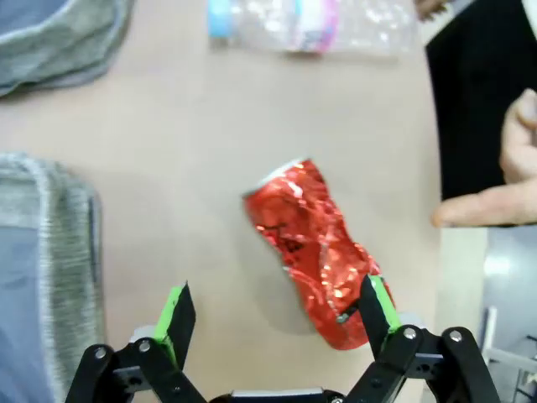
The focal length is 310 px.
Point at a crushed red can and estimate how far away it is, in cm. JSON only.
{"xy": [291, 209], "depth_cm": 17.2}
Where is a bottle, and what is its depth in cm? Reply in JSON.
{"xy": [291, 25], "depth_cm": 18.8}
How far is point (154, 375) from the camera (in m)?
0.08
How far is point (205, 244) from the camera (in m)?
0.21
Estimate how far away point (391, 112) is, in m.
0.24
